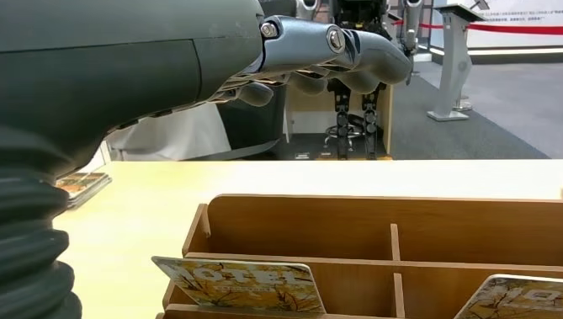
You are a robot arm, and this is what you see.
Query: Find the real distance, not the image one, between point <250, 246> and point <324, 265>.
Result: Taking depth into account, point <250, 246> and point <324, 265> are 5.1 centimetres apart.
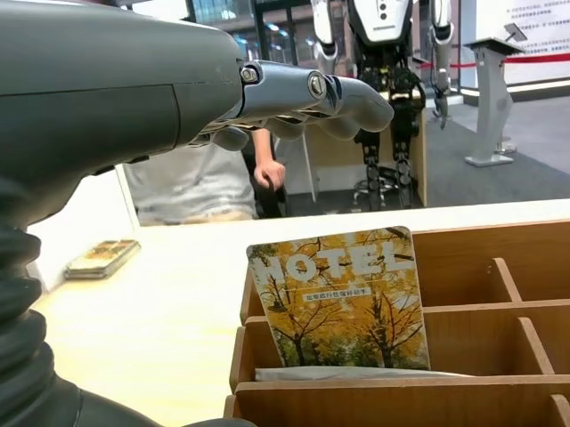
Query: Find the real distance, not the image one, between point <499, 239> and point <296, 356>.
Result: Taking depth into account, point <499, 239> and point <296, 356> are 8.5 centimetres apart.
